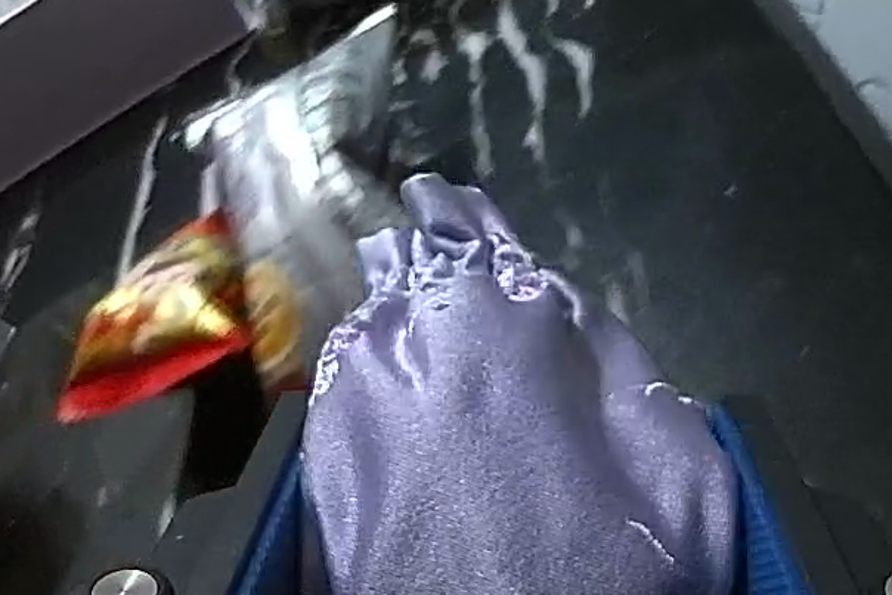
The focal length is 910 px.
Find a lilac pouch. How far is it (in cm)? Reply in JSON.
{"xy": [520, 514], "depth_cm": 9.1}
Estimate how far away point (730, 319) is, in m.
0.19
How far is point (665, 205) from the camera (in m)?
0.21
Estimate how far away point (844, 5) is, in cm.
39.5
